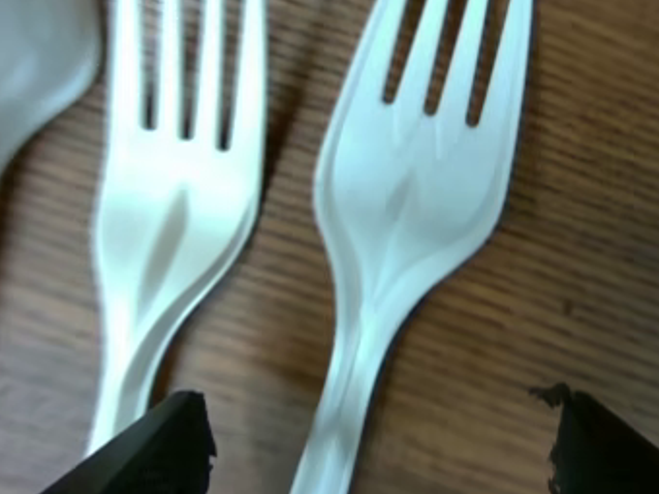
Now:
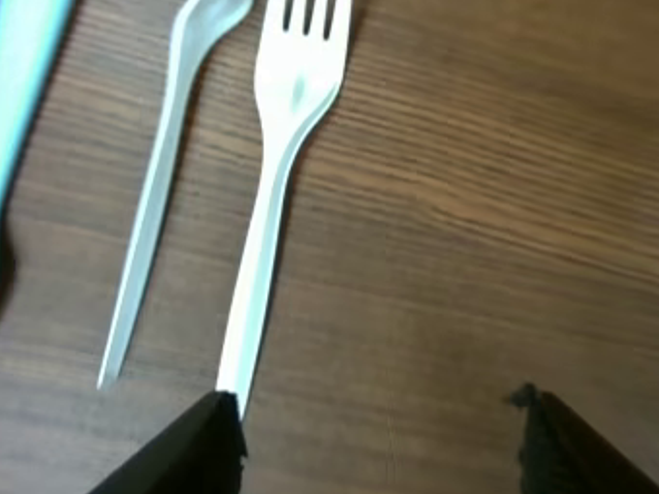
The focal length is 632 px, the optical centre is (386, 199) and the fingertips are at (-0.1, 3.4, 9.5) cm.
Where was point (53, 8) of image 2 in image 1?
out of view
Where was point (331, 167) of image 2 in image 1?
[232, 363]
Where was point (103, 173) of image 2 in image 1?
out of view
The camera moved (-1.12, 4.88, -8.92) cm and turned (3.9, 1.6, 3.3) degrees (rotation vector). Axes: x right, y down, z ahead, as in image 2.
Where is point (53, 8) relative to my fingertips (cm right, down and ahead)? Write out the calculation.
Same point in image 1: out of view, so can't triangulate
Depth by eye ≈ 19.0 cm
Right of the camera = (x - centre x) × depth / focal length = (53 - 386) × 19.0 / 632 = -10.0 cm
Down from the camera = (y - centre y) × depth / focal length = (8 - 199) × 19.0 / 632 = -5.7 cm
Offset = (right, down, depth) - fingertips = (-10.0, -5.7, 19.0) - (-0.1, 3.4, 9.5) = (-9.9, -9.1, 9.5) cm
Would closing now pinch that exact spot? no
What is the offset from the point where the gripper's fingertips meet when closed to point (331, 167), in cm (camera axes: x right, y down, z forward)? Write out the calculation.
Same point in image 1: (232, 363)
Lens distortion: small
With the camera's turn undone = (232, 363) rotated by (-3.9, -1.6, -3.3) degrees = (221, 421)
Shift in y = 421 - 167 = 254 px
Pixels from centre = 421 - 199 = 222 px
Depth = (focal length × move down - pixels from centre × move ahead) / shift = (632 × 4.88 - 222 × (-8.92)) / 254 = (3084.16 - (-1980.24)) / 254 = 5064.4 / 254 = 19.9 cm
Right of the camera = (x - centre x) × depth / focal length = (331 - 386) × 19.9 / 632 = -1.7 cm
Down from the camera = (y - centre y) × depth / focal length = (167 - 199) × 19.9 / 632 = -1.0 cm
Offset = (right, down, depth) - fingertips = (-1.7, -1.0, 19.9) - (-0.1, 3.4, 9.5) = (-1.6, -4.4, 10.4) cm
Would closing now pinch that exact spot? no
